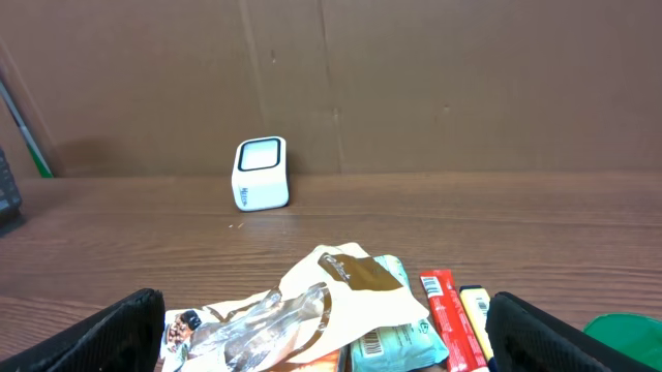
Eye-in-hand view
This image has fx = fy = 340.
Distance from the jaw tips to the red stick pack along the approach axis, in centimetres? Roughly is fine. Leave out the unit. 15
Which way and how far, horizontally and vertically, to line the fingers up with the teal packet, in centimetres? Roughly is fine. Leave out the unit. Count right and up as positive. (6, -16)
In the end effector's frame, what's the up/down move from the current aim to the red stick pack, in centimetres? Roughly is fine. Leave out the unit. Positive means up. -16
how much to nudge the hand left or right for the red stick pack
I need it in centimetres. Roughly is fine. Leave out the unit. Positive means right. 11
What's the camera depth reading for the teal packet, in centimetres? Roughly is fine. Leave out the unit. 27
